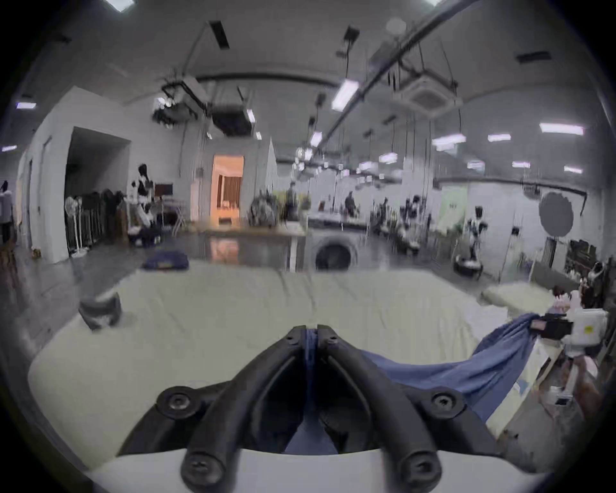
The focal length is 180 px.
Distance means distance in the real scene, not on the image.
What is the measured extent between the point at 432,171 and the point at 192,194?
873.4 cm

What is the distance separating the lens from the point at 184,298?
59.7 cm

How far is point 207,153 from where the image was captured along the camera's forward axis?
17.309ft

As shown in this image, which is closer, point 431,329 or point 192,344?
point 192,344

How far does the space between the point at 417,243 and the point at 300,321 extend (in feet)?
15.32

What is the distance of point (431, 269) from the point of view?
3.31m

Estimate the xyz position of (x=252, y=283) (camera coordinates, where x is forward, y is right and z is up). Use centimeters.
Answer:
(84.8, -26.9, -17.5)

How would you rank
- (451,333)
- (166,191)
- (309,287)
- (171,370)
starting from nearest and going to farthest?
1. (171,370)
2. (451,333)
3. (309,287)
4. (166,191)

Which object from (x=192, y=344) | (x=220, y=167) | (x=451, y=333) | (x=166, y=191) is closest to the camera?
(x=192, y=344)

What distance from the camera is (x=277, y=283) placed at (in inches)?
34.72

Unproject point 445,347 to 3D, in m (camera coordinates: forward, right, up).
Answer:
(0.474, 0.498, -0.365)

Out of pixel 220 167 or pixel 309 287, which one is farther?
pixel 220 167

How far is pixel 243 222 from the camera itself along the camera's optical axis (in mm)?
1612

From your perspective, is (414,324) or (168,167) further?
(168,167)

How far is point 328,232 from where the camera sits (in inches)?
63.05

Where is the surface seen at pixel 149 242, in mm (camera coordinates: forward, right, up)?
(2554, -2929, 90)

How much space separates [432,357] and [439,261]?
460.7 centimetres

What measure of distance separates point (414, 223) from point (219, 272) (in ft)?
15.07

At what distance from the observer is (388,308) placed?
741 mm

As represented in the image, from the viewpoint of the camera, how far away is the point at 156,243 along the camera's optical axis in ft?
9.02

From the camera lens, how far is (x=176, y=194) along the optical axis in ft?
15.56

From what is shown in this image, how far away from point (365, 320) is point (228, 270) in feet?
2.44

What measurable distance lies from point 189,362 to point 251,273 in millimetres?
632
